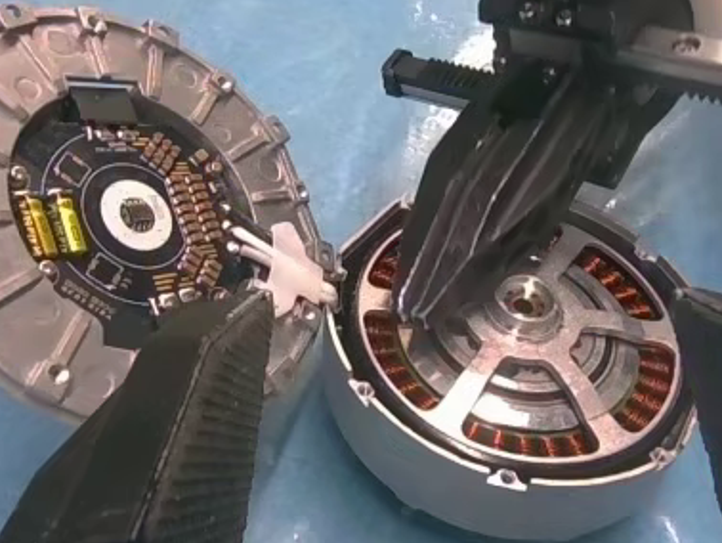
- how far the surface at column 77, row 461 from the spoked rotor located at column 539, row 337
Give it in centimetres. Number only.
= 12.1
- How far into the scene is the spoked rotor located at column 539, row 337, counting from the camera in centimetres? Number only.
= 16.9
- Calculate the distance from the surface at column 507, row 130 to the surface at column 90, row 276. Give it in centimetres. Number only.
= 9.6
- Distance of the surface at column 77, row 461 from the lens in centimetres? Number only.
= 6.8
- Who's closer to the camera, the surface at column 10, row 318 or the surface at column 507, row 130?
= surface at column 10, row 318
- Estimate the camera's range to the surface at column 424, row 521. Give it in centimetres. Number only.
= 17.4
- In this picture, how far from the camera is the surface at column 90, row 276 in centimetres? Number only.
= 14.1
